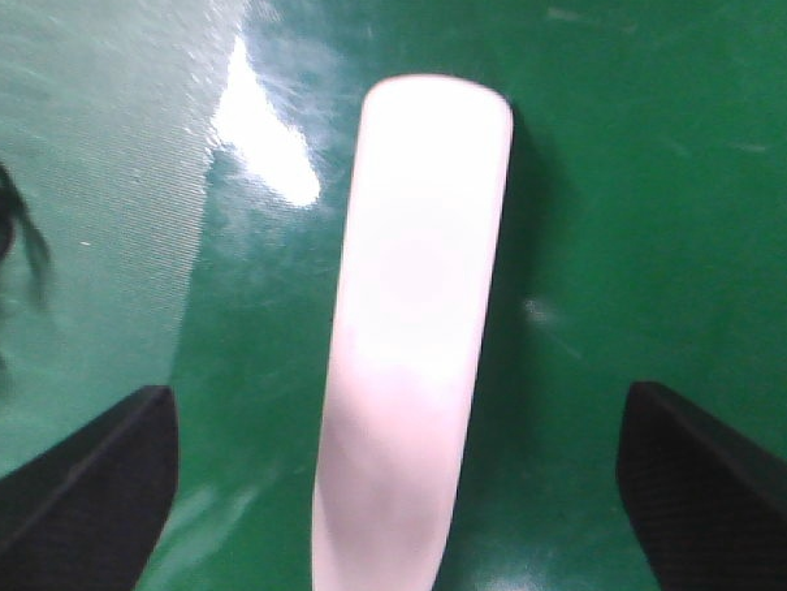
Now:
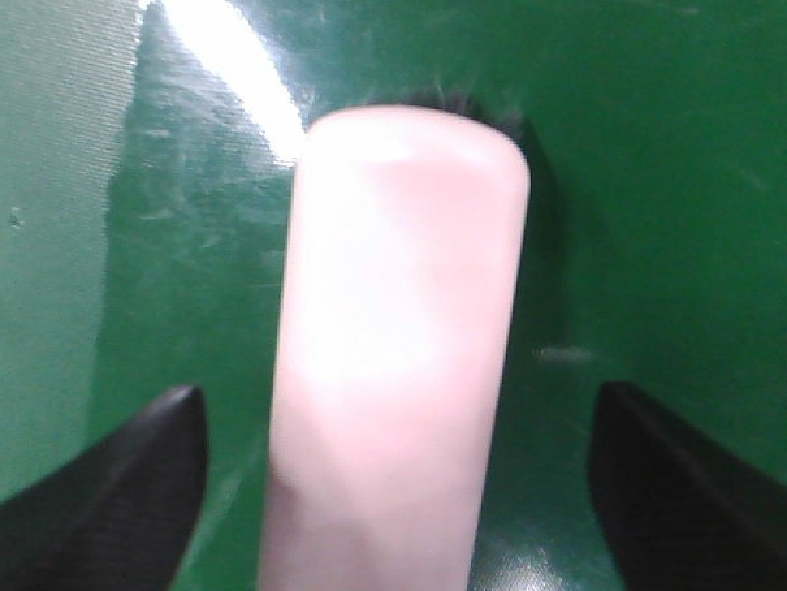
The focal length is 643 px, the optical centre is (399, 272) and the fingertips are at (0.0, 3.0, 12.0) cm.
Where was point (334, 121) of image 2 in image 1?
[385, 85]
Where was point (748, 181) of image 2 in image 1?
[676, 150]
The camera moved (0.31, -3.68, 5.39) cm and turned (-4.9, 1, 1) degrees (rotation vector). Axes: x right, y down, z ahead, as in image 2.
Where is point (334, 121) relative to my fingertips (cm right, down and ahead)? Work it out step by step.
Same point in image 1: (385, 85)
Lens distortion: small
With the camera's turn undone = (385, 85) rotated by (4.9, -1, -1) degrees = (369, 24)
Shift in y = 24 - 121 = -97 px
Pixels from centre = 24 - 272 = -248 px
Depth = (focal length * move down - pixels from centre * move ahead) / shift = (643 * (-3.68) - (-248) * 5.39) / (-97) = (-2366.24 - (-1336.72)) / (-97) = -1029.52 / (-97) = 10.6 cm
Right of the camera = (x - centre x) * depth / focal length = (334 - 399) * 10.6 / 643 = -1.1 cm
Down from the camera = (y - centre y) * depth / focal length = (121 - 272) * 10.6 / 643 = -2.5 cm
Offset = (right, down, depth) - fingertips = (-1.1, -2.5, 10.6) - (0.0, 3.0, 12.0) = (-1.1, -5.5, -1.4) cm
Between the fingers? no
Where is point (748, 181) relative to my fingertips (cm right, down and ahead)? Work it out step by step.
Same point in image 1: (676, 150)
Lens distortion: small
With the camera's turn undone = (676, 150) rotated by (4.9, -1, -1) degrees = (666, 88)
Shift in y = 88 - 181 = -93 px
Pixels from centre = 88 - 272 = -184 px
Depth = (focal length * move down - pixels from centre * move ahead) / shift = (643 * (-3.68) - (-184) * 5.39) / (-93) = (-2366.24 - (-991.76)) / (-93) = -1374.48 / (-93) = 14.8 cm
Right of the camera = (x - centre x) * depth / focal length = (748 - 399) * 14.8 / 643 = 8.0 cm
Down from the camera = (y - centre y) * depth / focal length = (181 - 272) * 14.8 / 643 = -2.1 cm
Offset = (right, down, depth) - fingertips = (8.0, -2.1, 14.8) - (0.0, 3.0, 12.0) = (8.0, -5.1, 2.8) cm
Between the fingers? no
